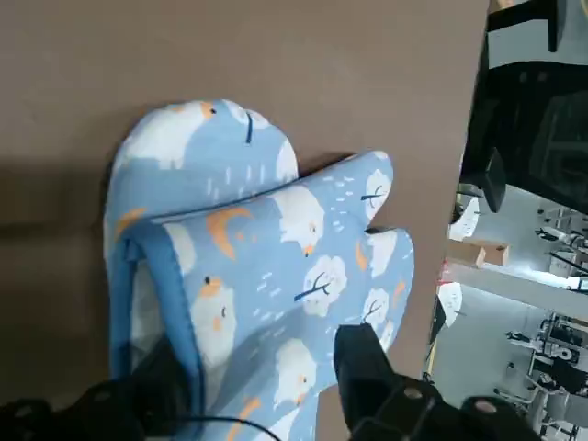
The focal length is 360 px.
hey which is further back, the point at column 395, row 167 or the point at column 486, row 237 The point at column 486, row 237 is further.
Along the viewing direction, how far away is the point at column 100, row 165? Roughly 0.153 meters from the viewpoint.
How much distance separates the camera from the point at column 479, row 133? That's 1.162 meters.
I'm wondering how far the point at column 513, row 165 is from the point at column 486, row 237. Around 1.988 meters, point to point.
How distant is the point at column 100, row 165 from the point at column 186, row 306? Around 0.075 meters.
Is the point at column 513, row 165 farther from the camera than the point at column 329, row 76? Yes.
